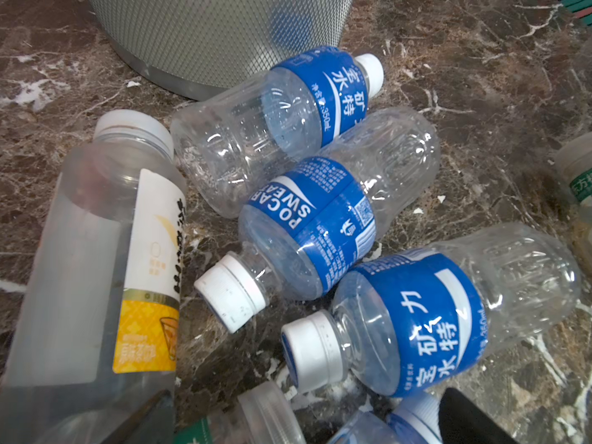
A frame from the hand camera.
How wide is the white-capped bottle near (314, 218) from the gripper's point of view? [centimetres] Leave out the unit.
6

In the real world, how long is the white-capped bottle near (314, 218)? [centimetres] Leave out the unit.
16

